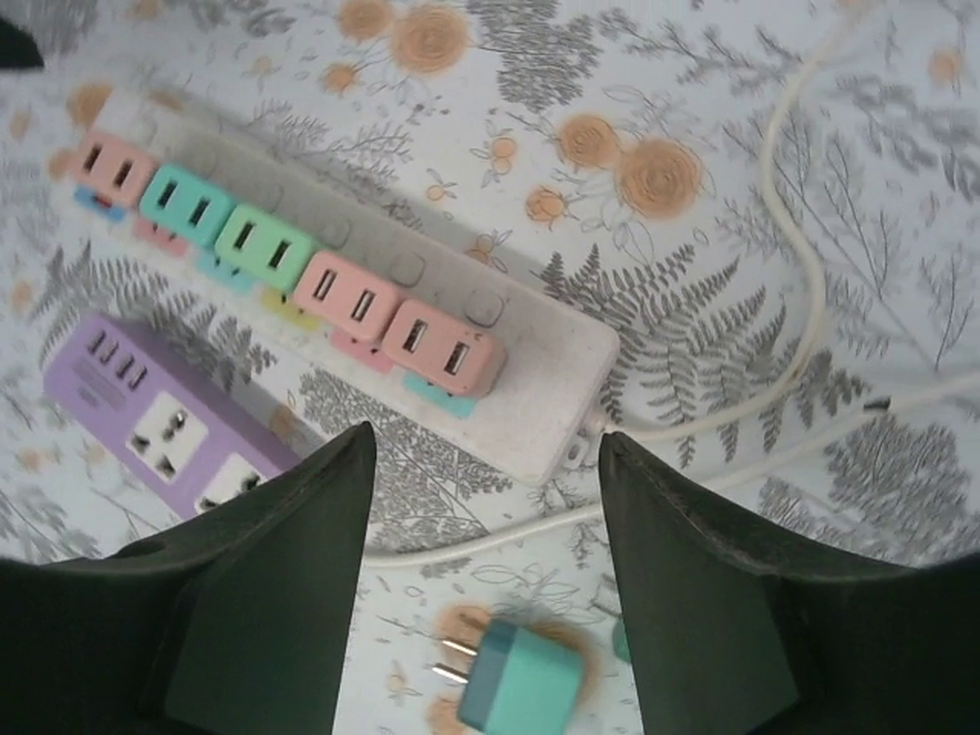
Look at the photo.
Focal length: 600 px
To get the loose plug at pixel (513, 682) over to the purple strip at pixel (170, 429), would it have to go right or left in the image?
[A] left
[B] right
Answer: A
Alignment check: must the white strip at pixel (536, 383) move left or right in the picture to be in line with the fixed gripper?
[A] right
[B] left
Answer: B
Is 6 cm of forward travel too little to carry the fingertips to the point where they line up with the white strip at pixel (536, 383)?
[A] Yes
[B] No
Answer: A
On the screen, to get to the white strip at pixel (536, 383), which vertical direction does the loose plug at pixel (513, 682) need to take?
[A] down
[B] up
Answer: B
